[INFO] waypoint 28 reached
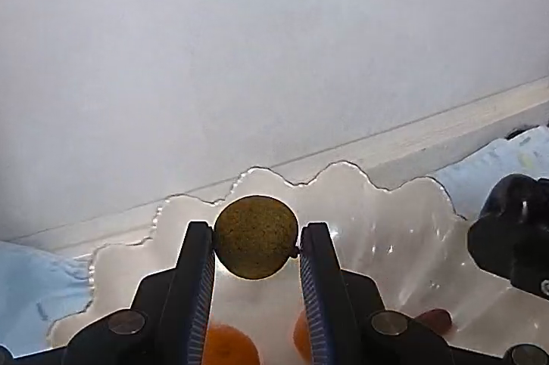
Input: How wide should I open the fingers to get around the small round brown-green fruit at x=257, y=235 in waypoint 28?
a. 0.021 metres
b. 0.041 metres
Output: a
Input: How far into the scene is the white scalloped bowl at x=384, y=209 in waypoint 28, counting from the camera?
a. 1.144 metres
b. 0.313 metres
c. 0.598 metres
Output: b
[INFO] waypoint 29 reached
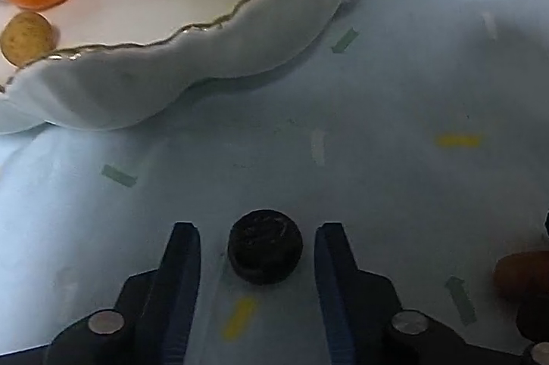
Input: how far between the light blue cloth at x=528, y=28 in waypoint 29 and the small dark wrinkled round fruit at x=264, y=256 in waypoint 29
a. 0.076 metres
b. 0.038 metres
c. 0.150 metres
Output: c
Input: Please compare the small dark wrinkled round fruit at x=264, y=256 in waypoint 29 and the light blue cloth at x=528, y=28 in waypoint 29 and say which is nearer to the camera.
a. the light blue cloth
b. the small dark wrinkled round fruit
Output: b
